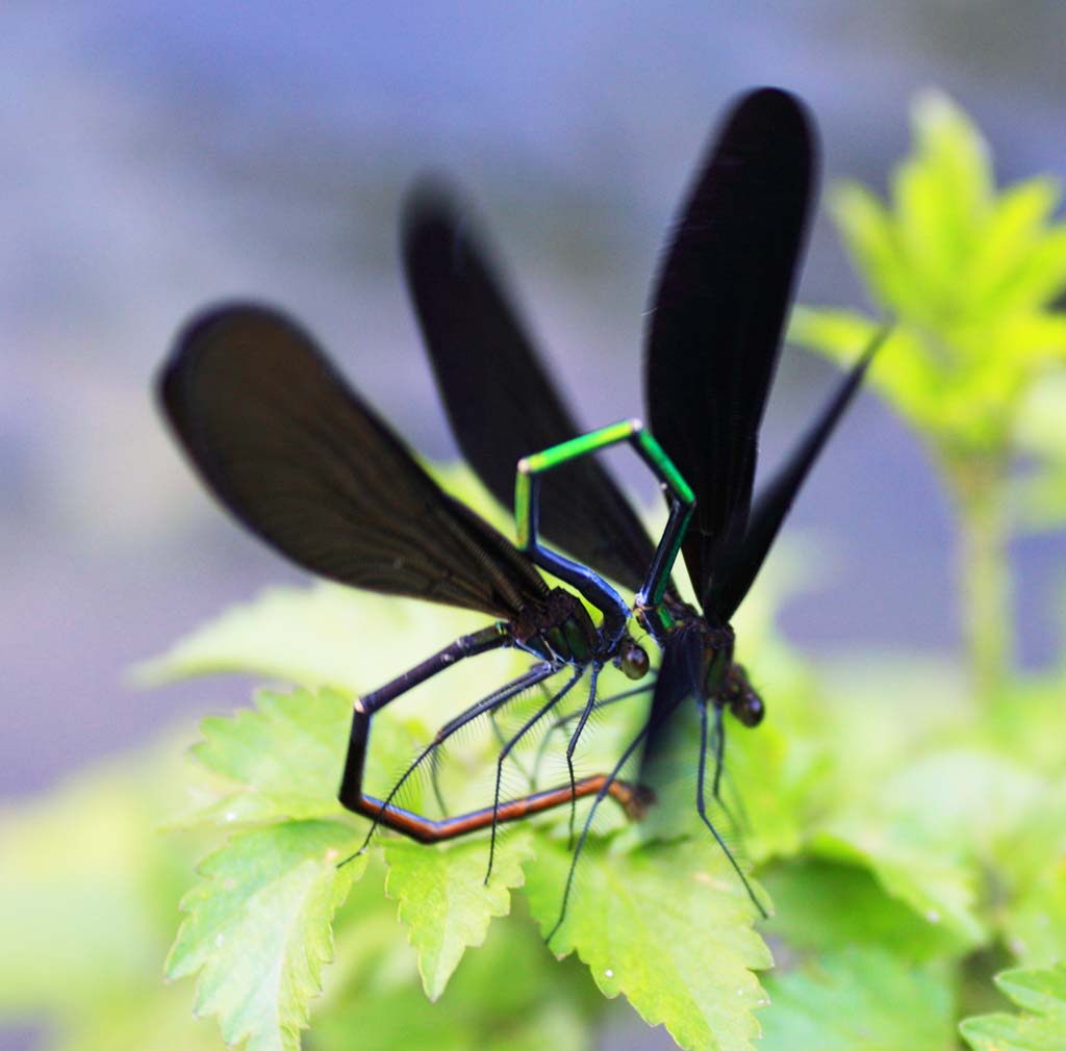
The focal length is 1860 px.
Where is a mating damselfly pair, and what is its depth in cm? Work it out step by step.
Location: (557, 497)
Edges: (346, 767), (812, 198)
Size in pixels = √((812 - 346)² + (767 - 198)²) = 735 px
True size ≈ 5.6 cm
Distance = focal length · true size / size in pixels = 1860 · 5.6 / 735 = 14.2 cm
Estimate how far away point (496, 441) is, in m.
0.154
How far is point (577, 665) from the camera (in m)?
0.143
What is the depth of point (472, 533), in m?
0.140
